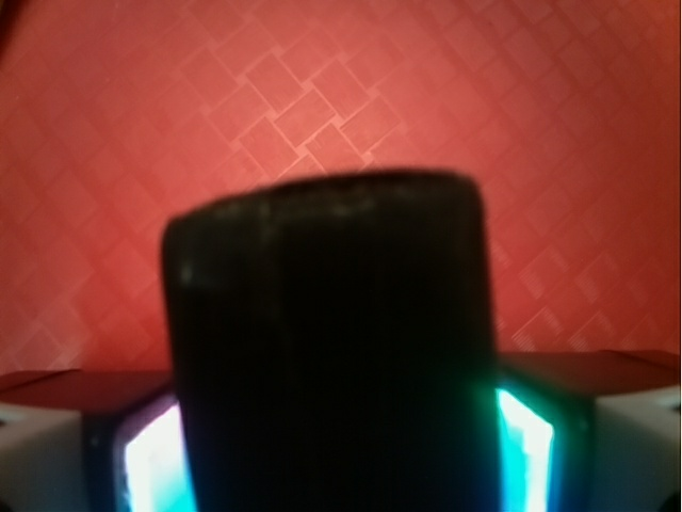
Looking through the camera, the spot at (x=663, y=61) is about 2.6 in away.
